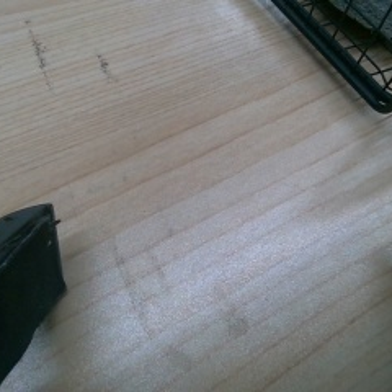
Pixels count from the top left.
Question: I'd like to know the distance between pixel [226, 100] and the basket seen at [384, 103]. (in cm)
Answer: 5

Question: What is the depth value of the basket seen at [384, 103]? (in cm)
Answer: 11

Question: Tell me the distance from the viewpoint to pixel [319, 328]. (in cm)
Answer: 9

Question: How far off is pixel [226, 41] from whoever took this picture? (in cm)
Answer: 14

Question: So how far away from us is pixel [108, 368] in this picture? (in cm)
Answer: 9

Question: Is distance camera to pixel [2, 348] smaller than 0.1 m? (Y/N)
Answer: Y.

